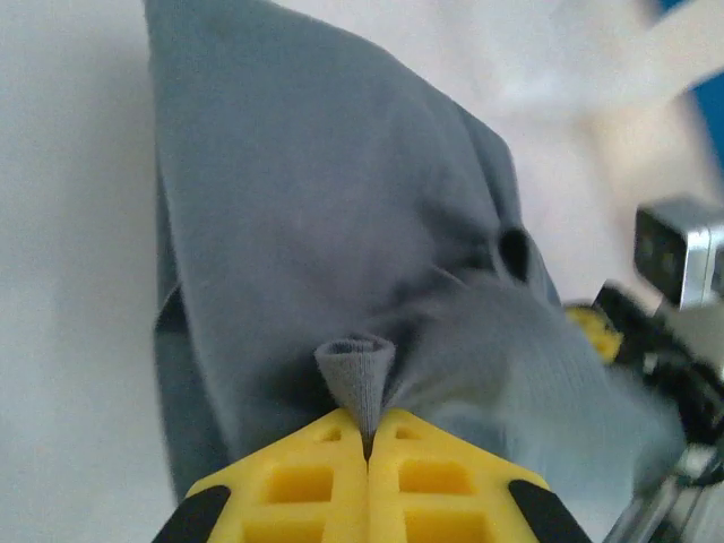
> The spot at pixel [121, 95] is how far from the camera? Answer in cm. Leave out the unit.
23.2
> Next, the distance between the spot at pixel [371, 135] and the spot at pixel [32, 406]. Answer in cm. Leave out the unit.
17.8
> Does the spot at pixel [179, 378] appear closer to the camera than the spot at pixel [371, 135] in this picture?
yes
> What's the distance to the spot at pixel [32, 155] from the camera position? Answer in cm. Leave out the unit.
19.7
> i need the depth for the spot at pixel [32, 406]
Answer in cm. Leave out the unit.
17.1
> Next, the distance between the spot at pixel [499, 70] and the spot at pixel [179, 378]. Answer in cm. Leave out the unit.
46.5
> Let me know the depth of the spot at pixel [499, 70]. Answer in cm. Leave out the unit.
48.7
